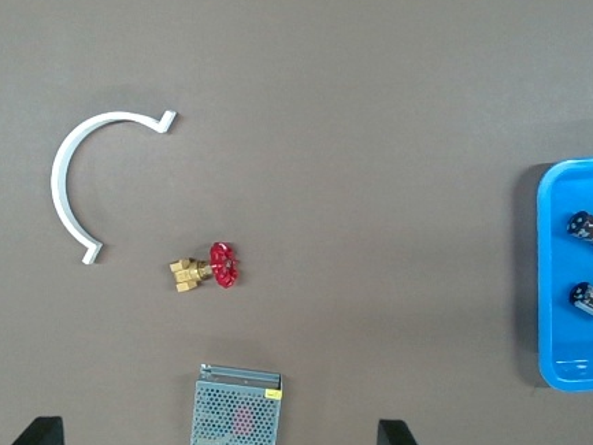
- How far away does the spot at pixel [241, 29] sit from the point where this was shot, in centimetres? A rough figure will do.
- 60 centimetres
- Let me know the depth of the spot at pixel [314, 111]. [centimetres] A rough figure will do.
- 61 centimetres
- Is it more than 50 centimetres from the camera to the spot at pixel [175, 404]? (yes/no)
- yes
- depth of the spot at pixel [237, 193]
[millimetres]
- 613 millimetres
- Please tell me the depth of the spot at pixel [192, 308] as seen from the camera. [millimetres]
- 622 millimetres
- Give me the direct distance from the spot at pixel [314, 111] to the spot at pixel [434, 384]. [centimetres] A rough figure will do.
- 35 centimetres
